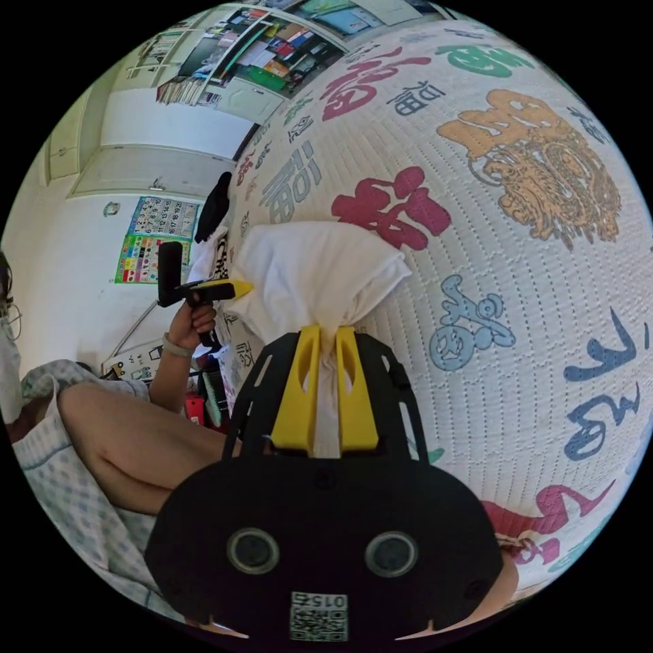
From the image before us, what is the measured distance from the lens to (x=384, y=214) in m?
0.156

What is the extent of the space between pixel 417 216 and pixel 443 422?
172 millimetres

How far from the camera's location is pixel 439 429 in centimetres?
13.1

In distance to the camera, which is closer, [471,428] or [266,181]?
[471,428]

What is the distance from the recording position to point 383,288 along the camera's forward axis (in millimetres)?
150

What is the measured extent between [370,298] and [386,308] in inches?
0.84

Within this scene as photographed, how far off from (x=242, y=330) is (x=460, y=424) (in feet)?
1.421

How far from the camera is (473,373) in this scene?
0.113 metres

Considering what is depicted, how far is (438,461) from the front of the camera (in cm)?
12.9

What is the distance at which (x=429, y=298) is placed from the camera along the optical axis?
0.136 metres

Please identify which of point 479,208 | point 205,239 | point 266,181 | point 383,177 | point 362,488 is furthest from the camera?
point 205,239

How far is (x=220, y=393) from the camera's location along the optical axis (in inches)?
36.60

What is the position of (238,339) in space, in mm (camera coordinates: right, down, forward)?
(-221, 20, 443)

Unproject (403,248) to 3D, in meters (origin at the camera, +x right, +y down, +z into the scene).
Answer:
(0.065, -0.071, 0.147)

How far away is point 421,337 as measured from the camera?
0.471ft

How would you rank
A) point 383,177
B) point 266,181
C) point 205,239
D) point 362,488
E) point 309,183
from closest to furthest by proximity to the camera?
point 362,488 < point 383,177 < point 309,183 < point 266,181 < point 205,239

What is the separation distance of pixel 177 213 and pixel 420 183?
225.4 centimetres

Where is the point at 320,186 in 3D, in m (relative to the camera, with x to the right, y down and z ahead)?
(-0.010, -0.194, 0.212)

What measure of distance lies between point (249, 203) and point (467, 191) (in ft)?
1.466

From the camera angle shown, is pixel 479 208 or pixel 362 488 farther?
pixel 479 208

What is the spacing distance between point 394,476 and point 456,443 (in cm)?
12.6

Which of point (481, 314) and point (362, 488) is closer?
point (362, 488)

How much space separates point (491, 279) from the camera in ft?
0.330
